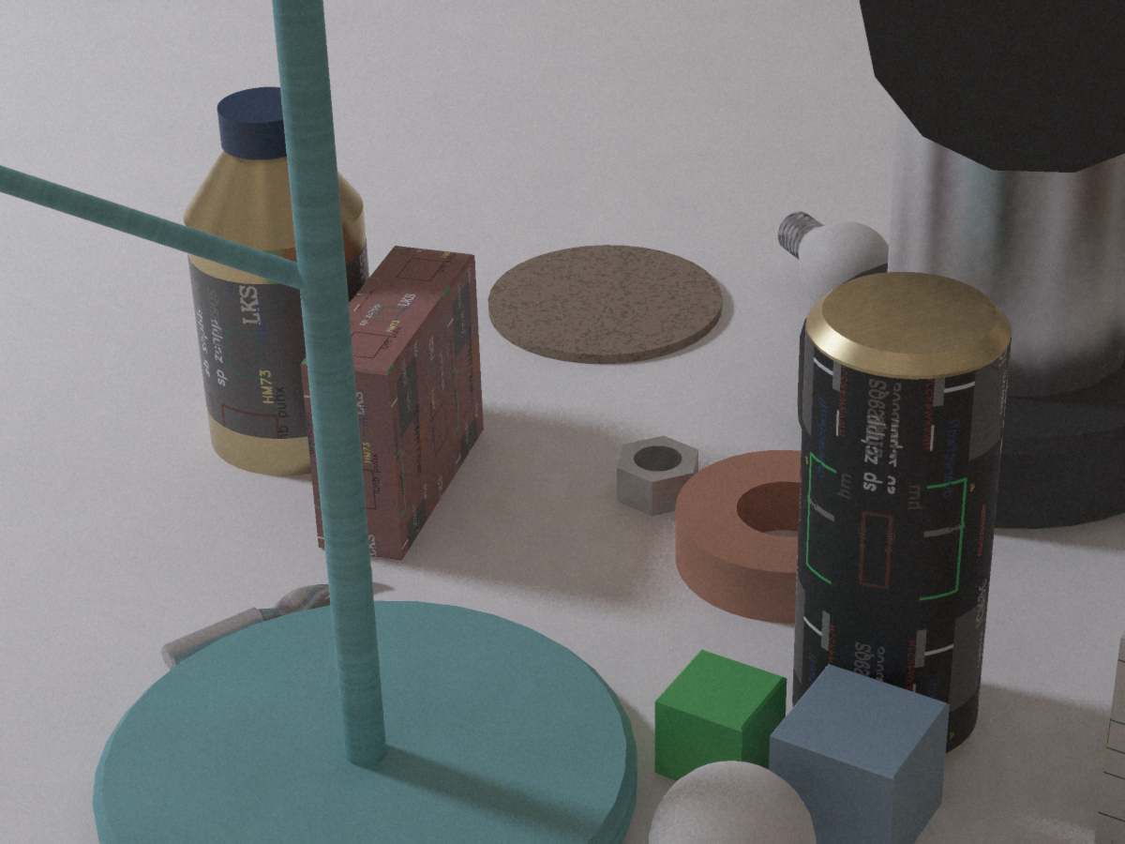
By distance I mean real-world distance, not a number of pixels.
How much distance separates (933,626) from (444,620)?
0.153m

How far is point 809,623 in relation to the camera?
0.615 metres

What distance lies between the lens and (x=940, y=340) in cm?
56.3

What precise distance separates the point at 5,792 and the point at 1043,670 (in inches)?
11.98

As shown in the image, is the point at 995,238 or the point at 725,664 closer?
the point at 725,664

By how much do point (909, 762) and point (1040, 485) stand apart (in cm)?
16.6

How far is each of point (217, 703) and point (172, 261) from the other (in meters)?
0.316

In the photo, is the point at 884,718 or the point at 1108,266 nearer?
the point at 884,718

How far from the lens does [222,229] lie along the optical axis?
72.7 cm

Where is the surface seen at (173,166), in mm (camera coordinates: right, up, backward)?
(-173, 114, -991)

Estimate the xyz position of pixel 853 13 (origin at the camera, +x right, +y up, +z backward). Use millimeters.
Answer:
(148, 207, -1131)

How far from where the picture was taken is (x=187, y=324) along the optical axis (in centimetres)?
86.4

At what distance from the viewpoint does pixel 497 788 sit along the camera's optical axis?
1.978 feet

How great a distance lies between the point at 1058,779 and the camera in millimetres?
621

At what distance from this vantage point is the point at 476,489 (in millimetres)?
757

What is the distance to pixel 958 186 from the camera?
70.3 cm

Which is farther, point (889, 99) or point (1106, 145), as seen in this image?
point (889, 99)
